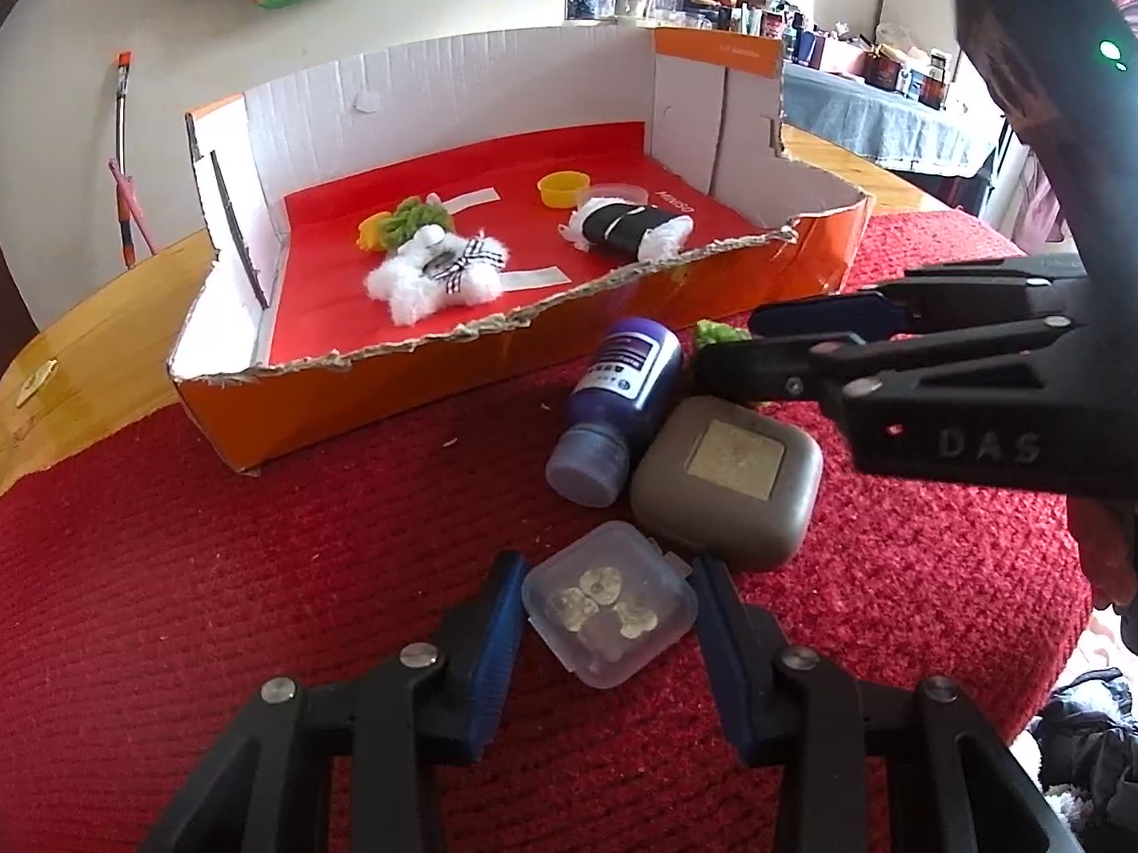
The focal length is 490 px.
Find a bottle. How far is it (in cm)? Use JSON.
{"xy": [620, 406], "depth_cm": 13.1}
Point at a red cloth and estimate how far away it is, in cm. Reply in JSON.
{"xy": [206, 606], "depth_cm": 10.6}
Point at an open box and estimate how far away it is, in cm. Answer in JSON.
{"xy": [232, 413], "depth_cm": 11.6}
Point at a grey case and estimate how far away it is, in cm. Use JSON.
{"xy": [728, 482], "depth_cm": 12.3}
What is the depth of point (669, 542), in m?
0.126
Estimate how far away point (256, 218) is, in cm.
20.2
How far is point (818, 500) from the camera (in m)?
0.142
